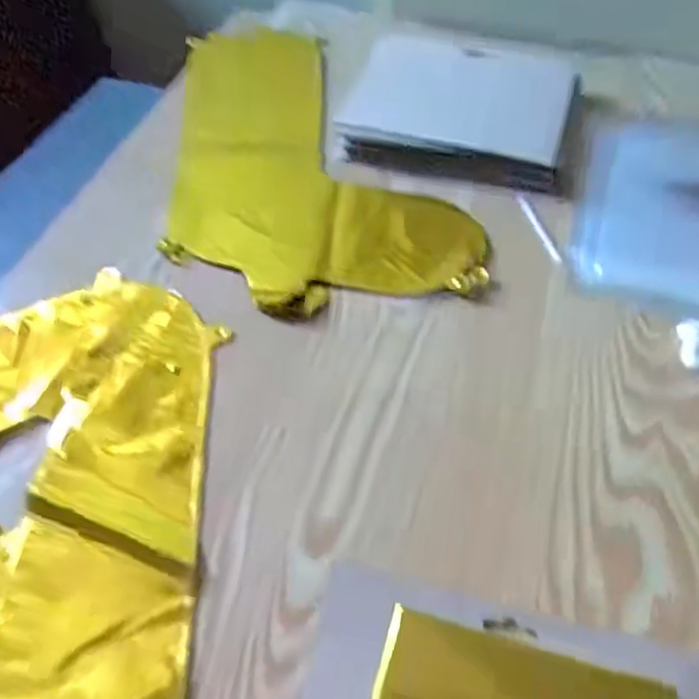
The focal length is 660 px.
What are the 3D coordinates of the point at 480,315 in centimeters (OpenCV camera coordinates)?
(9.4, -2.4, 47.5)

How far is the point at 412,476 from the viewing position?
402 millimetres

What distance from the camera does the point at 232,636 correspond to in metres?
0.337

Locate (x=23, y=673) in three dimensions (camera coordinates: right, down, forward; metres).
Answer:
(-0.164, 0.163, 0.330)

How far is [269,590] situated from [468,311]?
0.784 ft

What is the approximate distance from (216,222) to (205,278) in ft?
0.217

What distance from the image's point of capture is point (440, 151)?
61.5 centimetres

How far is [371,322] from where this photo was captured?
0.474 metres

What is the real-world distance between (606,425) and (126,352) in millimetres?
324

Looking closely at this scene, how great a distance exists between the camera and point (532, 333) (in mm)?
466

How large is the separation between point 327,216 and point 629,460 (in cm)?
30.0

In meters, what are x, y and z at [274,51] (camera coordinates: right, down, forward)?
(-0.079, -0.317, 0.699)

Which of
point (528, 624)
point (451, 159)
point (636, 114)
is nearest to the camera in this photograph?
point (528, 624)

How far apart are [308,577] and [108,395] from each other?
18.2cm

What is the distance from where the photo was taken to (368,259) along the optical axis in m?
0.520

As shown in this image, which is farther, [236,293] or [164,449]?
[236,293]

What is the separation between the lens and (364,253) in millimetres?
524

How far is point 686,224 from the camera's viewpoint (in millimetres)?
593

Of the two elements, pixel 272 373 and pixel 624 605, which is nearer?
pixel 624 605

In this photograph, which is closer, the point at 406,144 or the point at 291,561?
the point at 291,561

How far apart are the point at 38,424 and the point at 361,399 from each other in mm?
206

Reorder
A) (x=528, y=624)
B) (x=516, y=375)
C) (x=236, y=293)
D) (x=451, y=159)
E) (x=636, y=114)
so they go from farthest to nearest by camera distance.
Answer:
(x=636, y=114)
(x=451, y=159)
(x=236, y=293)
(x=516, y=375)
(x=528, y=624)

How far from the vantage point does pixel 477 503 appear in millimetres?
391
